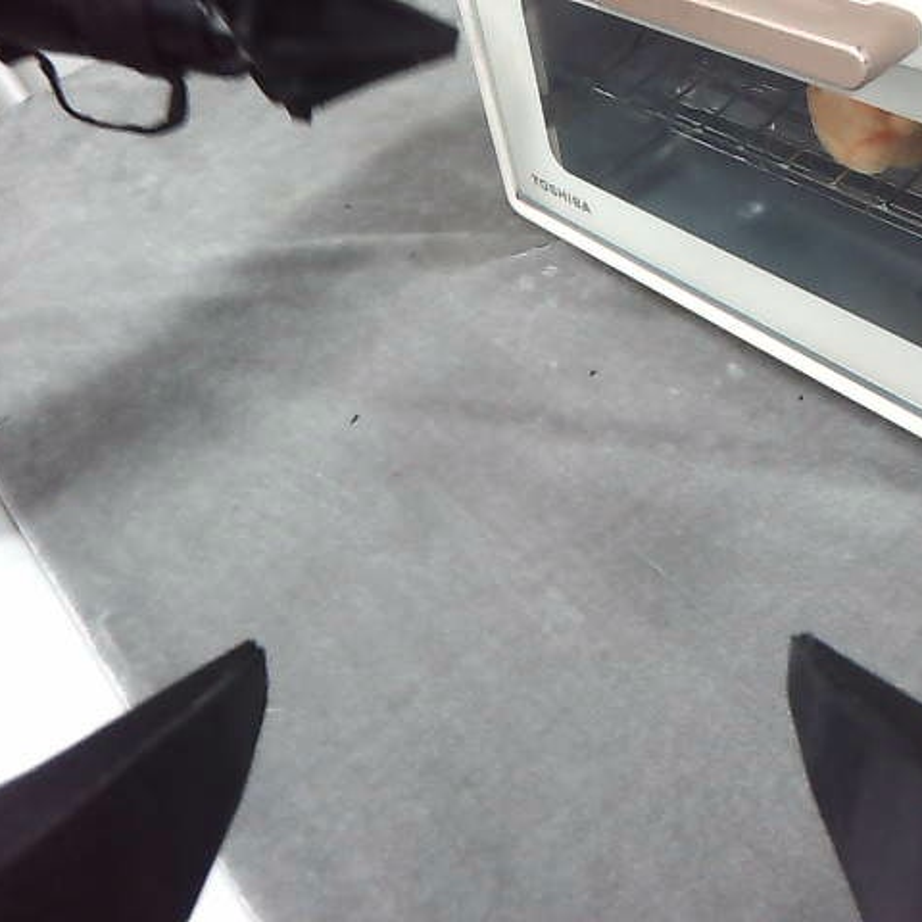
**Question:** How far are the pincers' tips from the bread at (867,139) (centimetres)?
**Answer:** ~27.9 cm

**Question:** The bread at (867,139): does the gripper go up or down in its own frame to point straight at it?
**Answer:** Up

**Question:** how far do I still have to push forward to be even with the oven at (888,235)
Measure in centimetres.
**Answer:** ~29.7 cm

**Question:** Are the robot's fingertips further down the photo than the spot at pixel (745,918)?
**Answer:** No

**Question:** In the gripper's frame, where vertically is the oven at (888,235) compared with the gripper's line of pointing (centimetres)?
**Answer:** Up 2.4 cm

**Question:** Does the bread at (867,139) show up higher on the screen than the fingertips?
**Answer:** Yes

